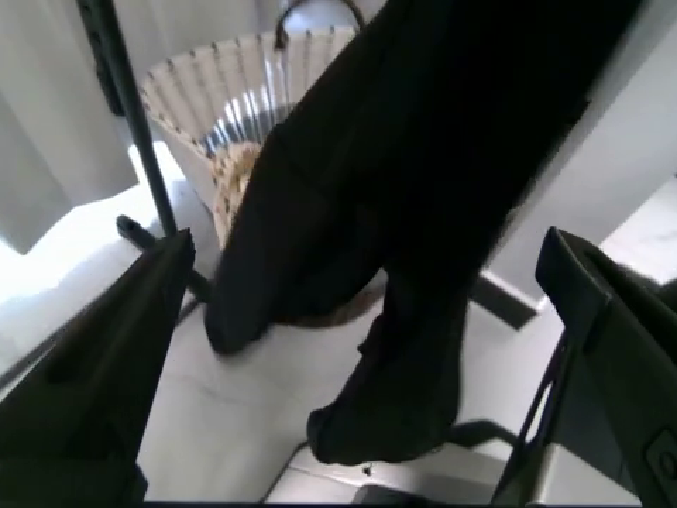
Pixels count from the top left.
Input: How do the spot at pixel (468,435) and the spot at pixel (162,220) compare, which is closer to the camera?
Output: the spot at pixel (468,435)
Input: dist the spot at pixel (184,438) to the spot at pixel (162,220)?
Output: 0.388 m
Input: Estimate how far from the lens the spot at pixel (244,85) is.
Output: 0.746 m
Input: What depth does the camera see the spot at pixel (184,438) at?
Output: 0.807 m
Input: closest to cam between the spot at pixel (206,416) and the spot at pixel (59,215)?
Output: the spot at pixel (206,416)
